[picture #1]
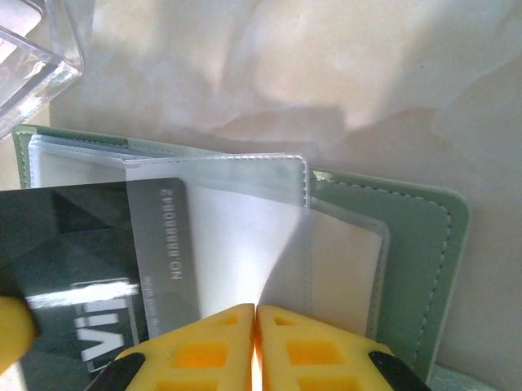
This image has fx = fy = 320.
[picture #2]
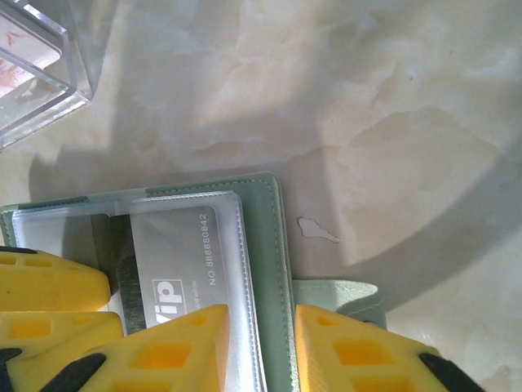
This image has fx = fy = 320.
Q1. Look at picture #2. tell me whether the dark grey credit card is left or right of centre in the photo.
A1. Left

